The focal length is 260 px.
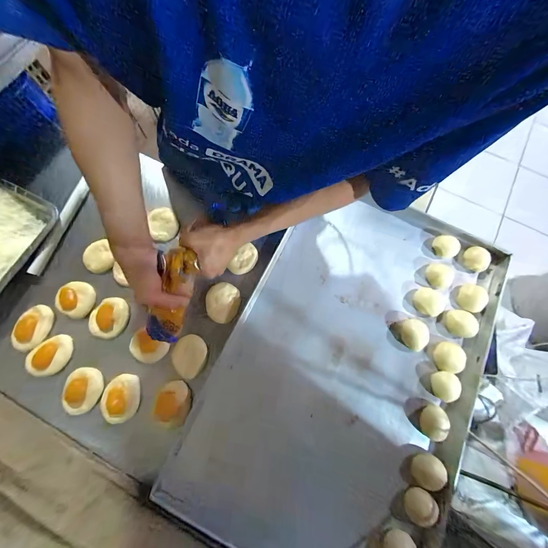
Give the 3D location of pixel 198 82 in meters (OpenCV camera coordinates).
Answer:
(-0.065, -0.165, 0.220)

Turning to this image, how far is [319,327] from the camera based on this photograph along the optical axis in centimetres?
51.7

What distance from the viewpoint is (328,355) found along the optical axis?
1.658ft

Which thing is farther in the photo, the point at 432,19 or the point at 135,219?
the point at 135,219

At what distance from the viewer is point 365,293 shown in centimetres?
53.8

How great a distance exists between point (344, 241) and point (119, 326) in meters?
0.498

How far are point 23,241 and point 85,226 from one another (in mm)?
117

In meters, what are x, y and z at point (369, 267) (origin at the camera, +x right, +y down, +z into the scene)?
(0.206, -0.014, 0.552)

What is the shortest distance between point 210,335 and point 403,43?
479mm

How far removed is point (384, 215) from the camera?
558mm

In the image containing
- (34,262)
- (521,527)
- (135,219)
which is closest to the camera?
(135,219)

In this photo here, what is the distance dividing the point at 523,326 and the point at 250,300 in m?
0.759

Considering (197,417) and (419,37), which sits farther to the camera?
(197,417)

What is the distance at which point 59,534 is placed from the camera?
31.2 centimetres

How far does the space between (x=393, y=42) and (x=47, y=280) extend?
0.692 meters

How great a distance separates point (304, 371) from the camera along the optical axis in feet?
1.634

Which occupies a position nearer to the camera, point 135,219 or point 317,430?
point 135,219

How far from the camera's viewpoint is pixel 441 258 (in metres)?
0.549

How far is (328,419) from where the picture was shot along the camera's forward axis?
1.532ft

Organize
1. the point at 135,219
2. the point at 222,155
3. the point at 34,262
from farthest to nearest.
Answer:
the point at 34,262 → the point at 135,219 → the point at 222,155

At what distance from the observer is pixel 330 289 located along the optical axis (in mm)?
533

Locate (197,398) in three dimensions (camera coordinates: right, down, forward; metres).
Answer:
(-0.143, 0.233, 0.478)

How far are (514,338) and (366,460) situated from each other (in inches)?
21.60
